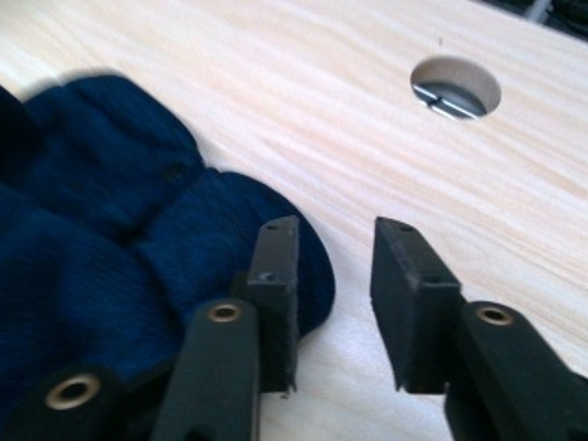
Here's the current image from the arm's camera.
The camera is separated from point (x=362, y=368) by 14.7 cm.
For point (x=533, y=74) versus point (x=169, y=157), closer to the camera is point (x=169, y=157).
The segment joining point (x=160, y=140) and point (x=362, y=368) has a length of 13.5 cm.
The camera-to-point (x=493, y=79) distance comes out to 22.8 cm.
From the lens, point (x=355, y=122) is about 20.8 cm away.
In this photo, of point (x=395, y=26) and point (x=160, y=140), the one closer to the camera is point (x=160, y=140).
